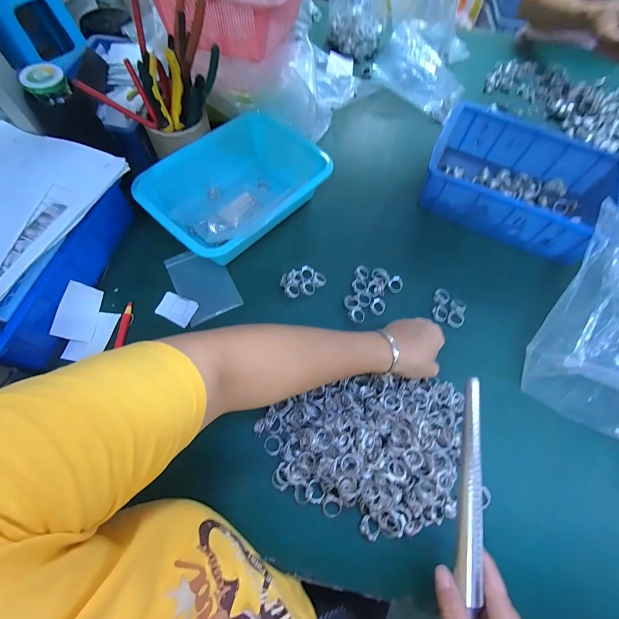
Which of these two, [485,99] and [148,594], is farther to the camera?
[485,99]

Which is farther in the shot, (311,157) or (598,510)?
(311,157)

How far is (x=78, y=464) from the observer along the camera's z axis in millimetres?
137

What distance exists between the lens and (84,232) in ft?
1.281

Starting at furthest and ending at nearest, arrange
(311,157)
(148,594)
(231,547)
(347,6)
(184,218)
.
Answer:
(347,6), (311,157), (184,218), (231,547), (148,594)

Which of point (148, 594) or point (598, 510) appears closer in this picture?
point (148, 594)

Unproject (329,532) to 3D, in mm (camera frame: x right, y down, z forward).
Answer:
(22, 244, 332)

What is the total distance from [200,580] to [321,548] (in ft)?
0.600

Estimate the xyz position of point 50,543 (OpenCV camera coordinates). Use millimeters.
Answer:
(-110, 100, 129)

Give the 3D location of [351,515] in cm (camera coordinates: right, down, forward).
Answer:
(4.7, 23.0, 33.9)

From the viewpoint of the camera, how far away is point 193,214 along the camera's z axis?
18.99 inches

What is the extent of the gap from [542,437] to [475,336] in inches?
5.69

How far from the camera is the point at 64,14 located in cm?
140.9

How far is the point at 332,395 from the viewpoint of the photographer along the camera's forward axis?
0.377 m

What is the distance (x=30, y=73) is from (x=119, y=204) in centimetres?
16.4

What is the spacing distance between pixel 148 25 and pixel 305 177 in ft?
1.229

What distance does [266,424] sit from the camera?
0.372 m

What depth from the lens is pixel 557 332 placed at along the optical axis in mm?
421

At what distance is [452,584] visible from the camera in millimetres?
254

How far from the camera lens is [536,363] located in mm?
418

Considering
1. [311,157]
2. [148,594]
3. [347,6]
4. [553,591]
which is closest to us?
[148,594]

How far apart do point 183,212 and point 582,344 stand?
578 millimetres

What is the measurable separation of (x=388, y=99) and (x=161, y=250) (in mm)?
583
